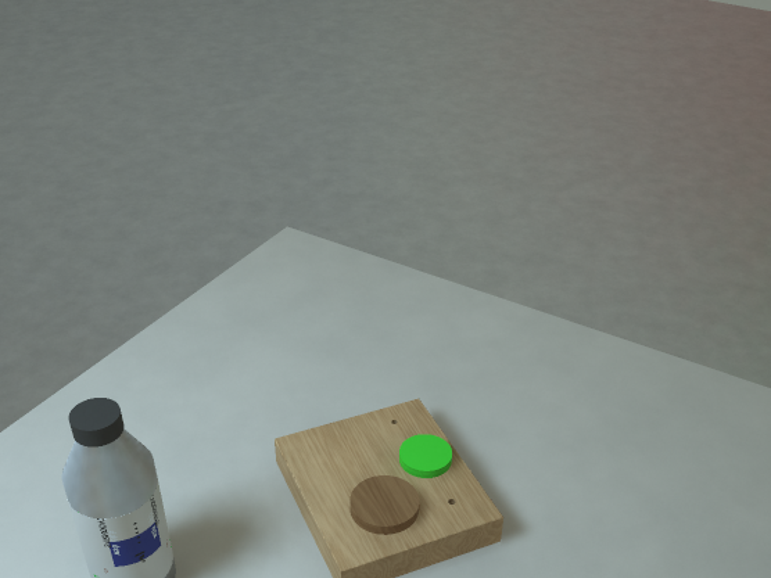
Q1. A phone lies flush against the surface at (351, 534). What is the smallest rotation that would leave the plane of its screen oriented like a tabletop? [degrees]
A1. 0

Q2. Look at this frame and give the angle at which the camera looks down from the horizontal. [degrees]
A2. 34

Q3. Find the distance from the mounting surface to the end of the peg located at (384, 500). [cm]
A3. 0.8

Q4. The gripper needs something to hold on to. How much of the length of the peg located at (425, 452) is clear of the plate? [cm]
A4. 0.8

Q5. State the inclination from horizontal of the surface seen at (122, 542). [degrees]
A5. 90

